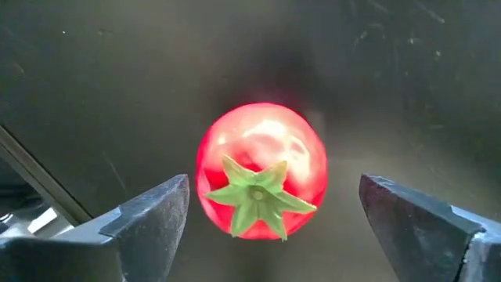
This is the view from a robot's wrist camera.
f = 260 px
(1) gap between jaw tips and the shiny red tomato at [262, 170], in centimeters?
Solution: about 0.9 centimeters
